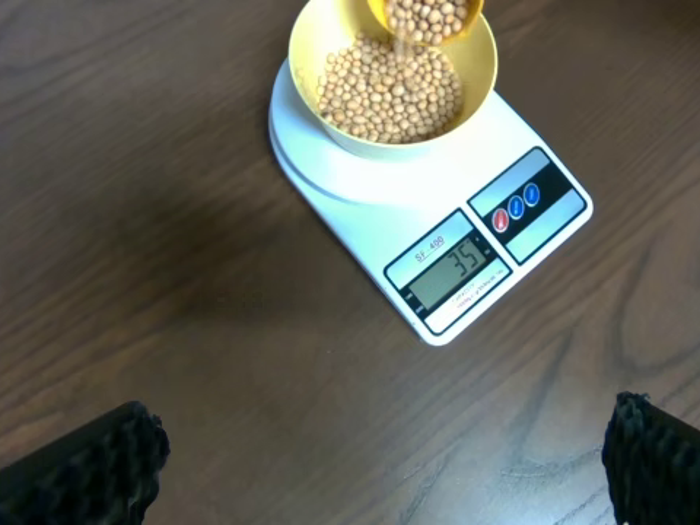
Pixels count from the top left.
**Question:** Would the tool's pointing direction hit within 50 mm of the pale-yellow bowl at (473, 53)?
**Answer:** No

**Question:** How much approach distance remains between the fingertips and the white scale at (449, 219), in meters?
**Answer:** The white scale at (449, 219): 0.220 m.

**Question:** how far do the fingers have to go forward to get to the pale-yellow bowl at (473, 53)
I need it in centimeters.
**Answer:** 24.7 cm more.

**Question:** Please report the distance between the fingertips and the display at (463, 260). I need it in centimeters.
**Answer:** 22.0 cm away.

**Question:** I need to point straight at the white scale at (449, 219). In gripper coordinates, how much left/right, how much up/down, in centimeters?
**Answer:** It's 4.1 cm to the right and 3.9 cm down in the gripper's frame.

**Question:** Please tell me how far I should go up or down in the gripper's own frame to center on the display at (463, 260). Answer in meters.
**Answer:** The gripper's vertical error to the display at (463, 260), expressed in its own frame, is 0.061 m down.

